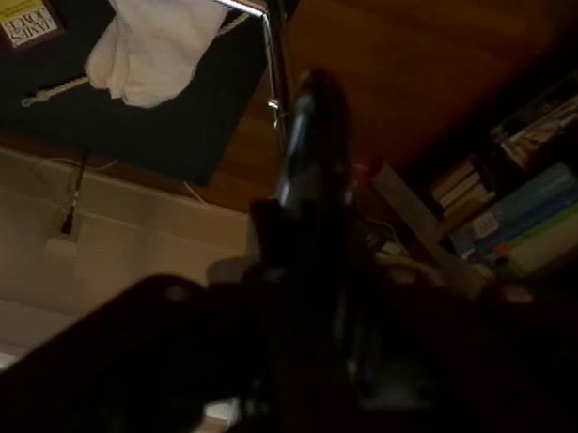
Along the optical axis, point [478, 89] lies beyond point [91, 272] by 1.2 ft.
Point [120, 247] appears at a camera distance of 5.7 ft.
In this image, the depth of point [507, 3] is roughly 6.0 ft.
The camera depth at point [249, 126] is 6.1 ft.
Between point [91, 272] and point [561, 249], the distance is 3.7 ft.
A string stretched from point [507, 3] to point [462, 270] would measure 2.2 ft.
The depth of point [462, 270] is 6.0 ft.
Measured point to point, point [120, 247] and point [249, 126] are 1.6 ft apart.
